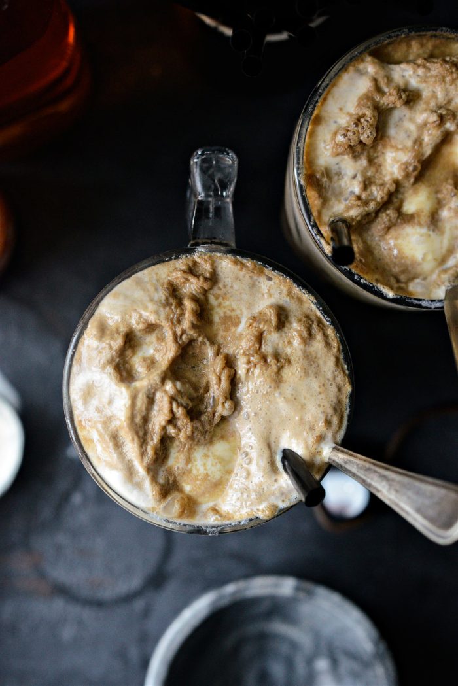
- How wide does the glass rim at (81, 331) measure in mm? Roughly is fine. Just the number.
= 85
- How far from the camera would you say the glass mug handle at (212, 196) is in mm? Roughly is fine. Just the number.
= 299
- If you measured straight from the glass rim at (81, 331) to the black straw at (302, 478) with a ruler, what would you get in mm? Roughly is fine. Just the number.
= 81
